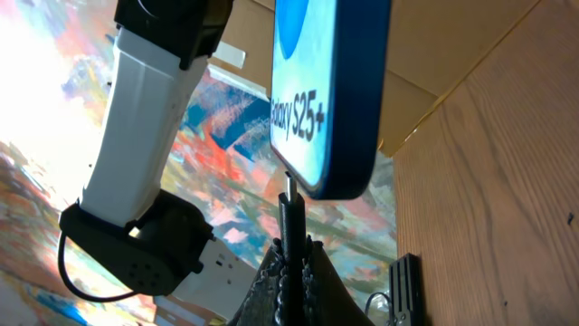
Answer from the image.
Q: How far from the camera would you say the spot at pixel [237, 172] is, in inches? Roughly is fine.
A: Approximately 42 inches.
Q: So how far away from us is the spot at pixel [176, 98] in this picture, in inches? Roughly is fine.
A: It's 9 inches away.
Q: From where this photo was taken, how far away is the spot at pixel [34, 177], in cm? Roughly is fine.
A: It's roughly 150 centimetres from the lens.
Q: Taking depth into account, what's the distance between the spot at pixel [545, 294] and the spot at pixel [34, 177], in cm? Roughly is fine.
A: Approximately 197 centimetres.
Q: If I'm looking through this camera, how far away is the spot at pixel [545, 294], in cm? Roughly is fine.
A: It's 31 centimetres away.
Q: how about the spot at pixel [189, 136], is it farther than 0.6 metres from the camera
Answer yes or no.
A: yes
